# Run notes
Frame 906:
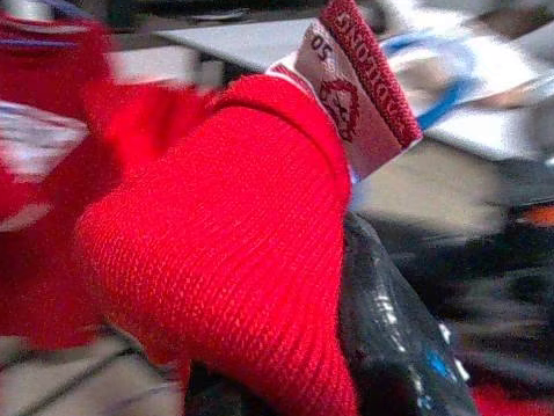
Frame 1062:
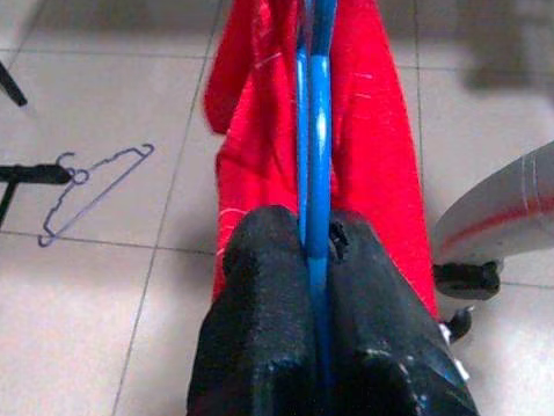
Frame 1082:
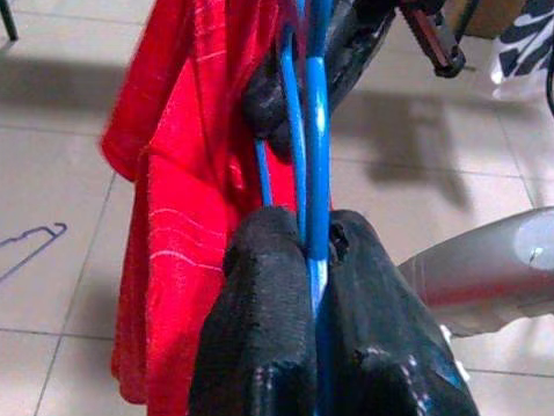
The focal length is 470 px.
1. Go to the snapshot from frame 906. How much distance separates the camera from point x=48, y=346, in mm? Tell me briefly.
862 mm.
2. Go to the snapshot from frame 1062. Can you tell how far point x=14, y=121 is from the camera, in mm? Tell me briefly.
Around 1125 mm.
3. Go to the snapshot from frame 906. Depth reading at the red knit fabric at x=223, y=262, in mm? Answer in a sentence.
That's 58 mm.
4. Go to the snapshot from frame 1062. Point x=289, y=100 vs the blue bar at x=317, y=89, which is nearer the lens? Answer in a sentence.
It looks like the blue bar at x=317, y=89 is nearer.
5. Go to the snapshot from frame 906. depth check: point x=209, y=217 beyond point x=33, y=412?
no
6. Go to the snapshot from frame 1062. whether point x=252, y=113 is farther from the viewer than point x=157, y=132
no
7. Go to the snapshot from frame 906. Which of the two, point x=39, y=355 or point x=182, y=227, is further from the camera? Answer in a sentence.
That's point x=39, y=355.
